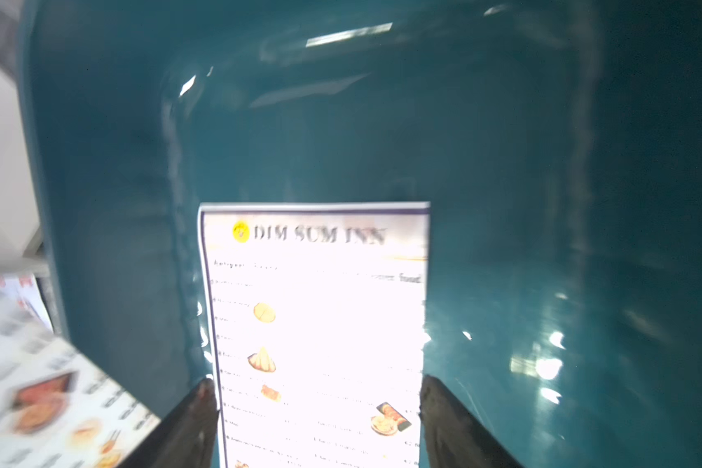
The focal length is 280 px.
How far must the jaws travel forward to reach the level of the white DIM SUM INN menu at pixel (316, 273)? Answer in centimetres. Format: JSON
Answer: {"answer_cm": 6.6}
